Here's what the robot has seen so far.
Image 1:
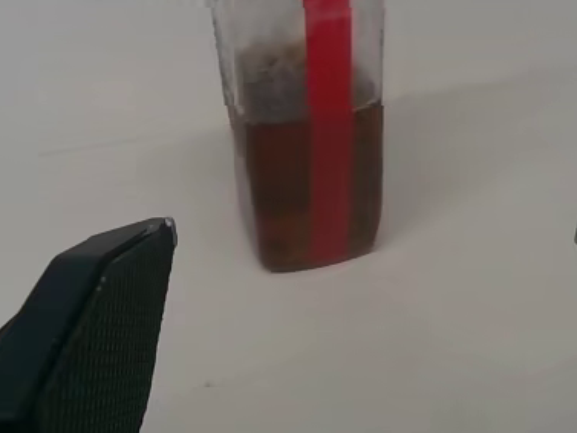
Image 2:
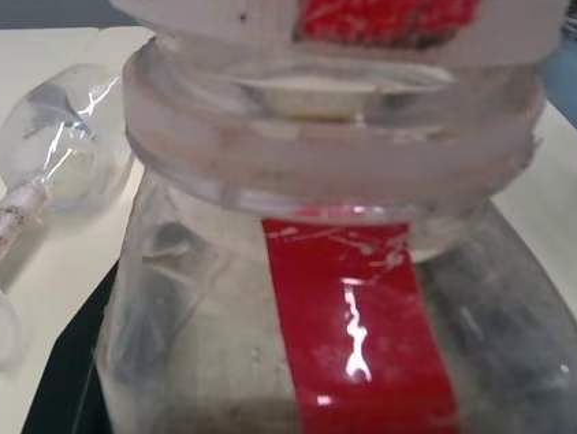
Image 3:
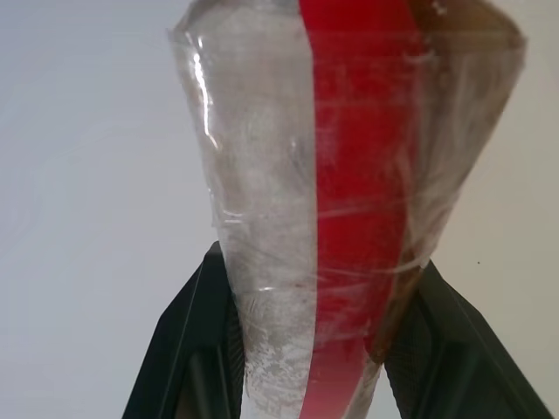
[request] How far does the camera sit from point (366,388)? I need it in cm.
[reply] 8.1
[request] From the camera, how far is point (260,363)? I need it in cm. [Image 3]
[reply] 7.6
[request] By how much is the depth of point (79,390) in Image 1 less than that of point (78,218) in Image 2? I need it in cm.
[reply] 22.9
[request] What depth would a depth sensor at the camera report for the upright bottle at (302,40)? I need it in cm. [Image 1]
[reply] 15.8
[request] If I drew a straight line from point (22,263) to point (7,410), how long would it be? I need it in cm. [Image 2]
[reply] 8.5
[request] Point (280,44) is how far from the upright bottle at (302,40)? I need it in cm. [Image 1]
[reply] 0.6
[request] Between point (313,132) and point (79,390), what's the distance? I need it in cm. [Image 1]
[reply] 11.8
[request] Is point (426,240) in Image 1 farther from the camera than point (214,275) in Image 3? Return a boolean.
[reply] true
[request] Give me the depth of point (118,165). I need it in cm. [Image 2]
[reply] 31.7
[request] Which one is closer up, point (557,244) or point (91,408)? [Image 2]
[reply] point (91,408)
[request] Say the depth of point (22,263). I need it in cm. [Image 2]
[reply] 27.1
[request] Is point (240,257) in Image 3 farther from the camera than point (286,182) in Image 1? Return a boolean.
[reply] false
